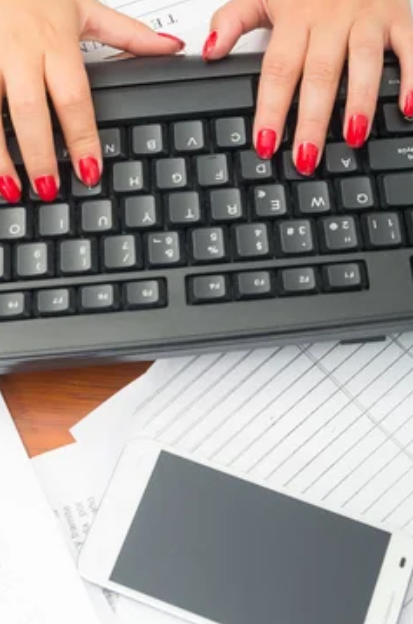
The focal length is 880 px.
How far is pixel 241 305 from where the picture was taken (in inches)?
17.8

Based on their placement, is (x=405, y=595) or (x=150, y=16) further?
(x=150, y=16)

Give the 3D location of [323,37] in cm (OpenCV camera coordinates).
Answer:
(7, -16, 50)

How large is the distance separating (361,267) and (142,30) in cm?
19

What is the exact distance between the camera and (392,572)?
44 cm

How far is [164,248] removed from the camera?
0.46 m

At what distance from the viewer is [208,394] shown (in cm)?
48

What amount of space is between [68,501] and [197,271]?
0.14 metres

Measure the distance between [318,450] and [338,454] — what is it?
0.01 meters

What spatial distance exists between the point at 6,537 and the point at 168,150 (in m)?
0.22

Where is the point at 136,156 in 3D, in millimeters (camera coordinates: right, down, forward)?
(-38, -85, 475)

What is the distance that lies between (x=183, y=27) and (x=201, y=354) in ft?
0.70

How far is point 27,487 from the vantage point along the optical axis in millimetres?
464

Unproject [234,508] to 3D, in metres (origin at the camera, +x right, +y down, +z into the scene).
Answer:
(0.01, 0.10, 0.45)

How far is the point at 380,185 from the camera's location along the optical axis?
0.47 m

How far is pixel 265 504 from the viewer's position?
0.45m

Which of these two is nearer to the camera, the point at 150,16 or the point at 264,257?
the point at 264,257

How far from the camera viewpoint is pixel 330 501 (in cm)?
46

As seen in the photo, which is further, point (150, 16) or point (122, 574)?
point (150, 16)

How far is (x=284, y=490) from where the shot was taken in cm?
46

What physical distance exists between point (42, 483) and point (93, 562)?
5 centimetres
